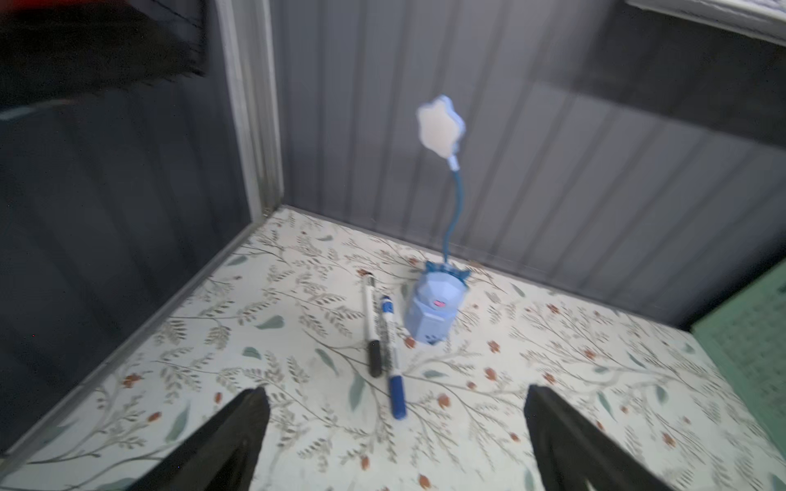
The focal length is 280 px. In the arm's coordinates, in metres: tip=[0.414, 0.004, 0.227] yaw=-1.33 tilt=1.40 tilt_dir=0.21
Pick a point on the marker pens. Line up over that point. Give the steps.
Marker pens: pixel (392, 353)
Going straight down, the gripper lands: below the picture
Error right in the picture ≈ 0.035 m
Error up in the picture ≈ 0.139 m
Picture right, in the arm's axes = (cos(yaw), sin(yaw)) = (cos(-1.33), sin(-1.33)) = (0.238, -0.971)
Picture up, in the arm's axes = (-sin(yaw), cos(yaw)) = (0.971, 0.238)
Move = error right × picture right + error up × picture up = 0.035 × (0.238, -0.971) + 0.139 × (0.971, 0.238) = (0.143, -0.001) m
Target = tip + move = (0.414, 0.004) + (0.143, -0.001) = (0.557, 0.003) m
Distance to move = √(0.143² + (-0.001)²) = 0.143 m
Lined up to begin with (within 0.02 m)? 0.143 ≥ 0.02, so no
